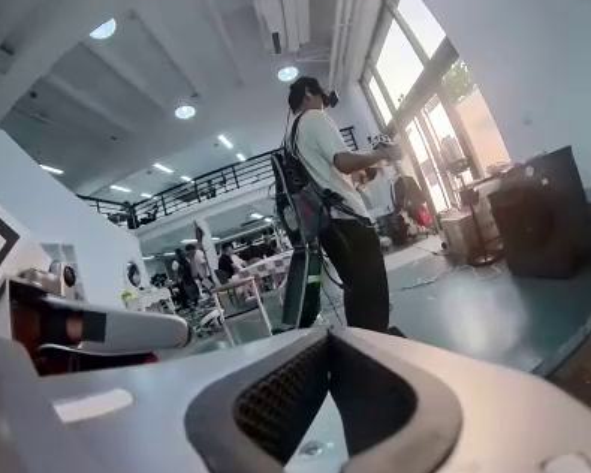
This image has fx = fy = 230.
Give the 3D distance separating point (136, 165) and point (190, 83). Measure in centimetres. Approx. 338.6 centimetres.
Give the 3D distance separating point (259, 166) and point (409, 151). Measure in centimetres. Approx. 422.5 centimetres.
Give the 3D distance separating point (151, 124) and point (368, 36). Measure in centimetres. Approx. 644.2 centimetres.
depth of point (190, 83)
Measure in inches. Approx. 198.9 inches.
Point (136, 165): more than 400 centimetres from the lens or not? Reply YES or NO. YES.
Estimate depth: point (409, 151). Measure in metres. Approx. 4.079 metres.
